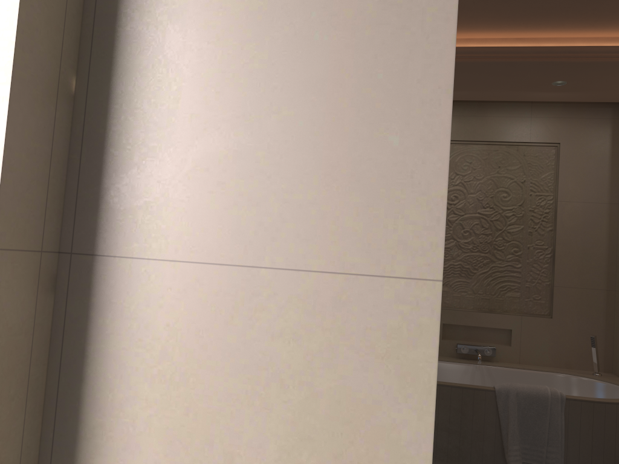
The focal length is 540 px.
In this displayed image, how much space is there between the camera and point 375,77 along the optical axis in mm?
628

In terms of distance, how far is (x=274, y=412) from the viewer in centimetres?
62

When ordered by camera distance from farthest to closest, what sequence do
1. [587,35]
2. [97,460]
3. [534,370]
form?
[534,370] → [587,35] → [97,460]

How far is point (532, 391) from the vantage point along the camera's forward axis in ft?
9.75

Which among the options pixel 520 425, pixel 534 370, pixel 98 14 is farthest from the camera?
pixel 534 370

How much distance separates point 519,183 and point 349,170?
3847 millimetres

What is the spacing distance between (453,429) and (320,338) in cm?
276

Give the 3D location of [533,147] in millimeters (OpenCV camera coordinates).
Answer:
(1723, -653, 4123)

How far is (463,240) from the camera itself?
418 cm

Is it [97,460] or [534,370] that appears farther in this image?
[534,370]

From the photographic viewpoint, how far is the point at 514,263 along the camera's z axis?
409 cm

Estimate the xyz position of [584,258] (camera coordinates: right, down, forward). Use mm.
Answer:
(2043, 200, 3978)

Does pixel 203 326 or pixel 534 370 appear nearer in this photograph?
pixel 203 326

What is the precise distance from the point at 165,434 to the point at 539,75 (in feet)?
11.6

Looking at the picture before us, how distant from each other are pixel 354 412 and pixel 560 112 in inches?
161

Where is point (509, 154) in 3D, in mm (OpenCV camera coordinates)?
(1552, -597, 4152)

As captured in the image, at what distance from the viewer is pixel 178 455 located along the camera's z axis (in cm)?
64

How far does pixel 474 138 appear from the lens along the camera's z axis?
4.19 metres

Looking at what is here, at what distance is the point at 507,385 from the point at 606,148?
2.09 meters

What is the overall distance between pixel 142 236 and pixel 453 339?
3810mm

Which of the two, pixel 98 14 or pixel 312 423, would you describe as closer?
pixel 312 423

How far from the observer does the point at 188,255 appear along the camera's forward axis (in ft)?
2.15

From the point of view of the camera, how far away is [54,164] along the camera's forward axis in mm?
668
